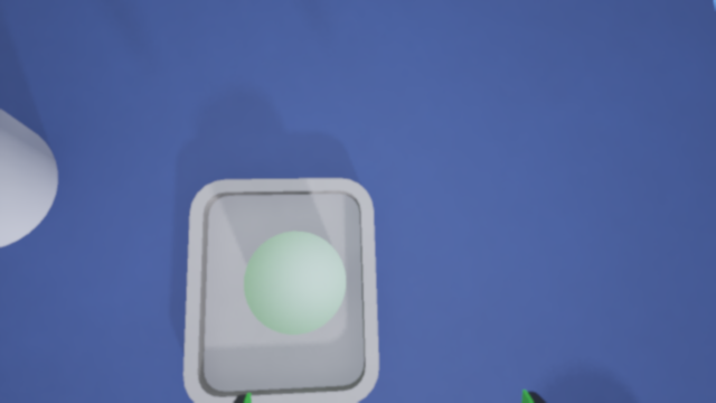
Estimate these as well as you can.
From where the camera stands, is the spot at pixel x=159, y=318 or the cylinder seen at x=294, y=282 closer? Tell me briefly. It looks like the cylinder seen at x=294, y=282 is nearer.
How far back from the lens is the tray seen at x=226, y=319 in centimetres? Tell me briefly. Somewhere near 19.4cm.
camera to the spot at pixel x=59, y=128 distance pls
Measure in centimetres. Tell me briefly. Around 20.7cm.
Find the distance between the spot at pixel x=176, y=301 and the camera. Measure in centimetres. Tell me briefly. It's roughly 19.7cm from the lens.
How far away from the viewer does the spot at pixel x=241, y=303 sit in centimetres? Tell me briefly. I'd say 19.6cm.
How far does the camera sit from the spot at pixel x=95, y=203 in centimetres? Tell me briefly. Depth: 20.2cm.
